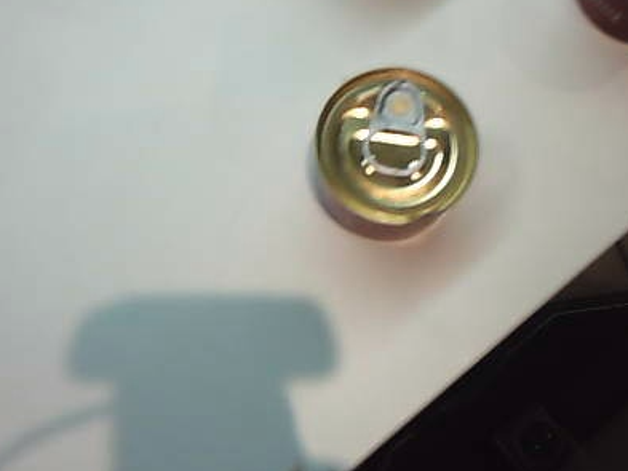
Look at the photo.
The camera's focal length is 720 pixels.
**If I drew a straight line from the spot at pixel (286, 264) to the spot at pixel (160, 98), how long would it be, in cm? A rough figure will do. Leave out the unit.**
8

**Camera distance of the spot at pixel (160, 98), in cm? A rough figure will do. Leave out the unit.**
27

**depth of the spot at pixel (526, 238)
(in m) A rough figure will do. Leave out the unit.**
0.26

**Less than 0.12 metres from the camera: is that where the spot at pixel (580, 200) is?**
No

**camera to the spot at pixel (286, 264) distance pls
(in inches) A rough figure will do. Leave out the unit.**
10

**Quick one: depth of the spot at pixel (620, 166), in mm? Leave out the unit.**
270

